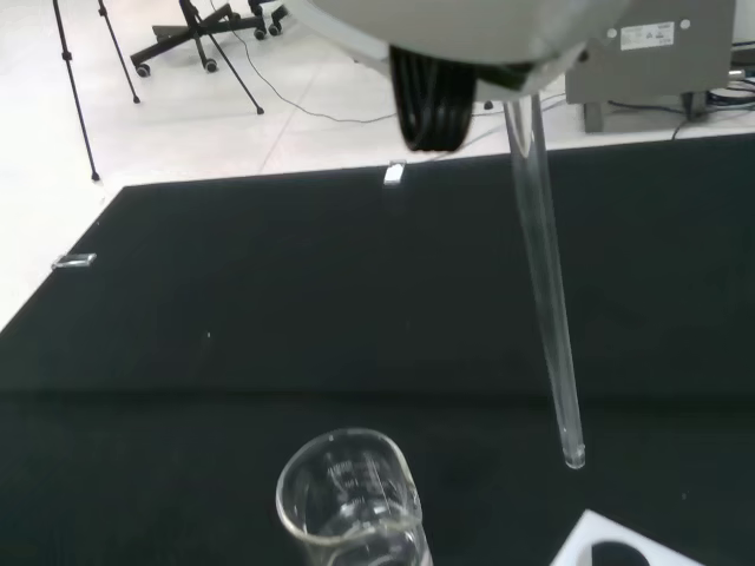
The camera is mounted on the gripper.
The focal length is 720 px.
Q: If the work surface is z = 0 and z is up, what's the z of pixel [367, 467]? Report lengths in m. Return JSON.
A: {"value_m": 0.069}
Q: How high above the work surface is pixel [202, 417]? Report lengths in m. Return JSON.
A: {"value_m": 0.000}
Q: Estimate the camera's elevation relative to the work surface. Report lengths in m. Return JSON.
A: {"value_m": 0.388}
